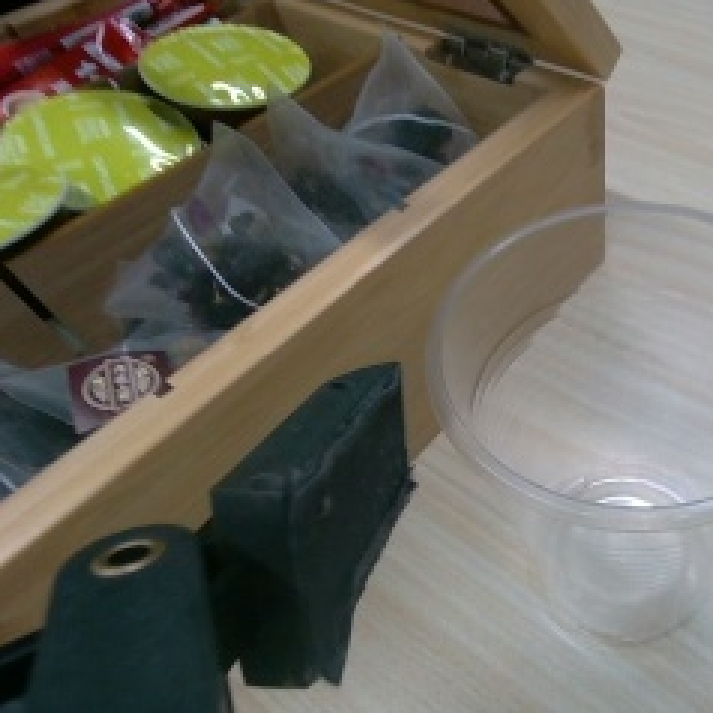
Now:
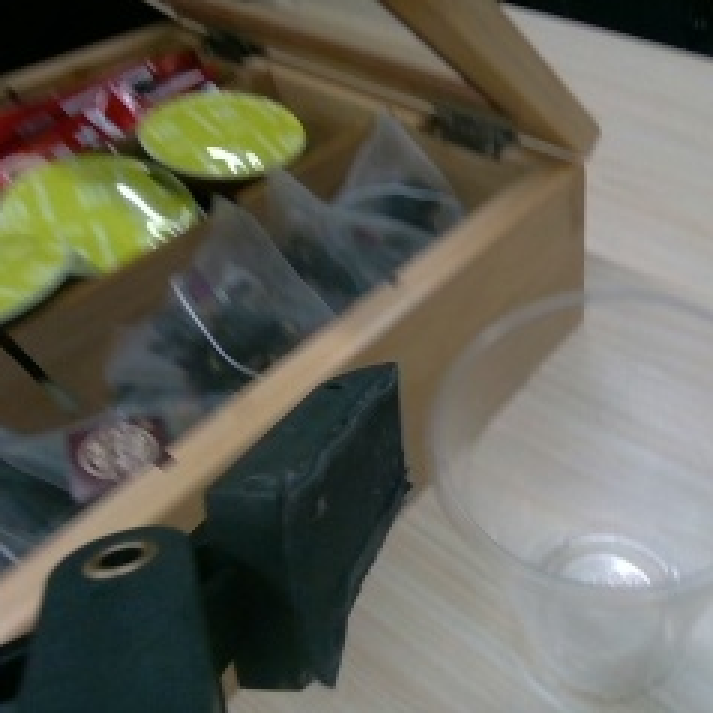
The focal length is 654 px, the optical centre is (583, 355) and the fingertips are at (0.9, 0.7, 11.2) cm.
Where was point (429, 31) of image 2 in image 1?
out of view
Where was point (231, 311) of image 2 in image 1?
[234, 242]
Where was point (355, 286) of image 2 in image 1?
[362, 215]
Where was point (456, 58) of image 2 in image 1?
out of view
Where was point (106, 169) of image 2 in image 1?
[107, 103]
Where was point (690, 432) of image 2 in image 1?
out of view
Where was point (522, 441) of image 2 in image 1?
[539, 379]
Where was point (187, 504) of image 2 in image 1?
[187, 430]
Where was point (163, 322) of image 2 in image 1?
[165, 255]
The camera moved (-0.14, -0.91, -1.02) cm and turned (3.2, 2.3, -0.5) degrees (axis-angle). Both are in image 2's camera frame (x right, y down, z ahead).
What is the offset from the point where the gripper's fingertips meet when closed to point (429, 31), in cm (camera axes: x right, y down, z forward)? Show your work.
In image 1: out of view, so can't triangulate
Depth: about 16.9 cm
Right of the camera = (x - centre x) * depth / focal length = (429 - 583) * 16.9 / 654 = -4.0 cm
Down from the camera = (y - centre y) * depth / focal length = (31 - 355) * 16.9 / 654 = -8.4 cm
Offset = (right, down, depth) - fingertips = (-4.0, -8.4, 16.9) - (0.9, 0.7, 11.2) = (-4.9, -9.1, 5.7) cm
Would closing now pinch that exact spot? no
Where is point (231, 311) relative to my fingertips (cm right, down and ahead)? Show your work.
In image 1: (234, 242)
Lens distortion: small
Without the rotation = (234, 242) rotated by (-3.2, -2.3, 0.5) degrees = (203, 274)
Parallax in y = 274 - 311 = -37 px
Pixels from centre = 274 - 355 = -81 px
Depth = (focal length * move down - pixels from centre * move ahead) / parallax = (654 * (-0.91) - (-81) * (-1.02)) / (-37) = (-595.14 - 82.62) / (-37) = -677.76 / (-37) = 18.3 cm
Right of the camera = (x - centre x) * depth / focal length = (231 - 583) * 18.3 / 654 = -9.8 cm
Down from the camera = (y - centre y) * depth / focal length = (311 - 355) * 18.3 / 654 = -1.2 cm
Offset = (right, down, depth) - fingertips = (-9.8, -1.2, 18.3) - (0.9, 0.7, 11.2) = (-10.7, -1.9, 7.1) cm
Would closing now pinch that exact spot? no
